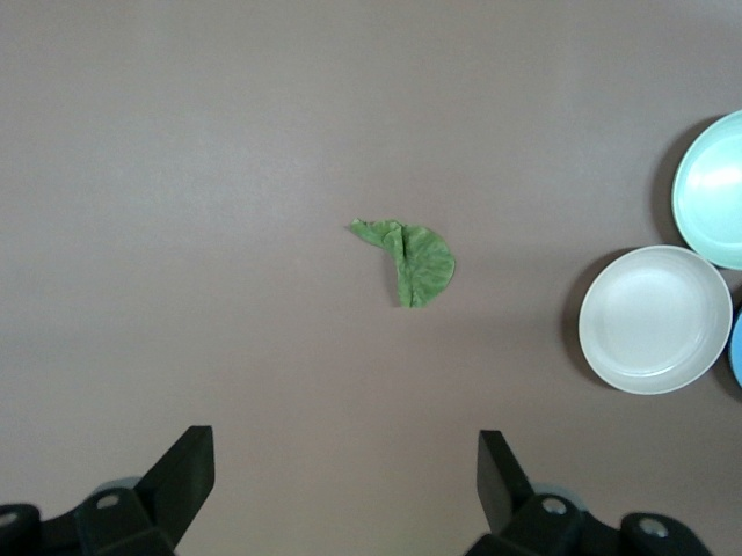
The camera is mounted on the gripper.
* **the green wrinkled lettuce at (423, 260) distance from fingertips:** 17.3 inches
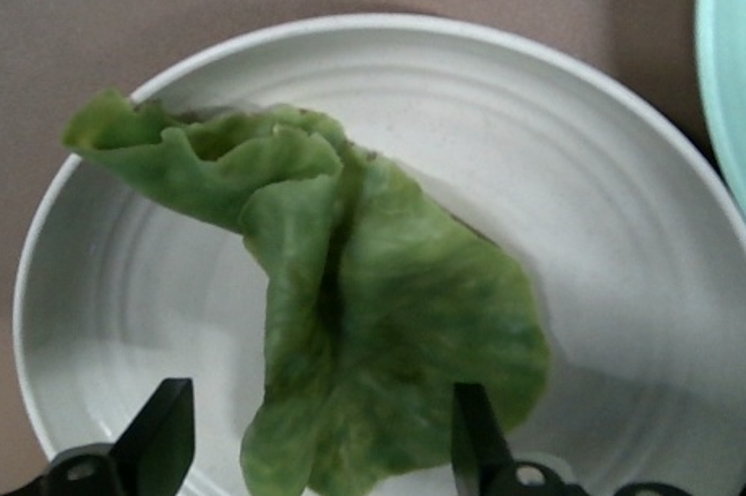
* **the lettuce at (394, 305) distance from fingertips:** 1.5 inches
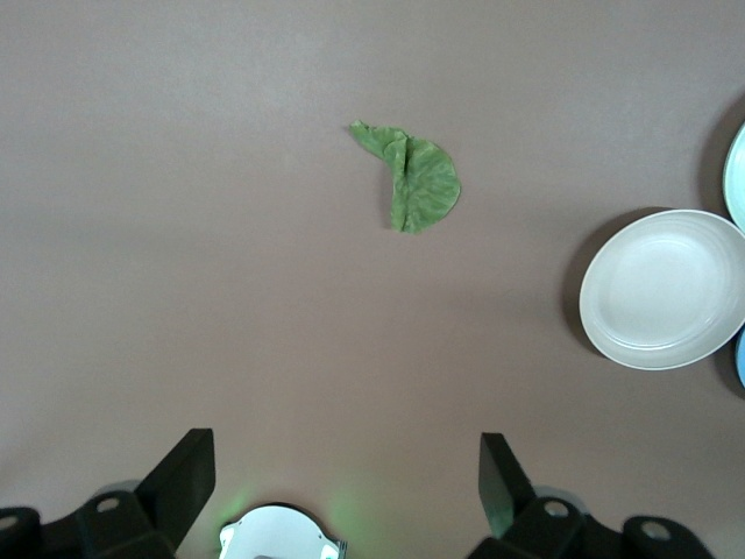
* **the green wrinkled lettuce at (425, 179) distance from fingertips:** 15.9 inches
